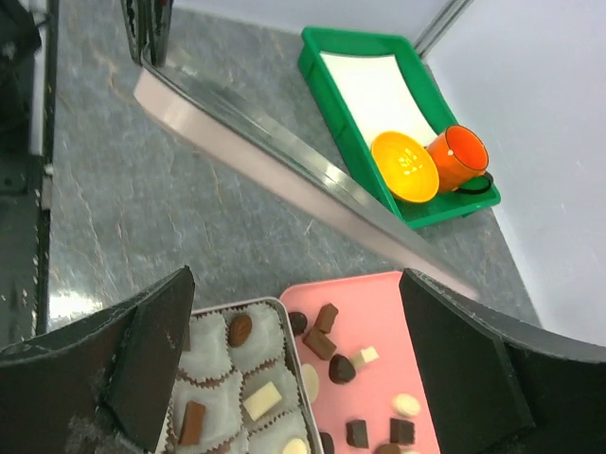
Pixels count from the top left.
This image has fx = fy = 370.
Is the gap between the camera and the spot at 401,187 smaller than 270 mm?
nope
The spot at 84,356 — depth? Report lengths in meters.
0.075 m
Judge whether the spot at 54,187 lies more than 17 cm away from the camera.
yep
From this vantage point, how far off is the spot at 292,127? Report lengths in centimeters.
57.3 cm
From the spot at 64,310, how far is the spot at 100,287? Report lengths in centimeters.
3.7 cm
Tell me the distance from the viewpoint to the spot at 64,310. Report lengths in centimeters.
35.1 cm
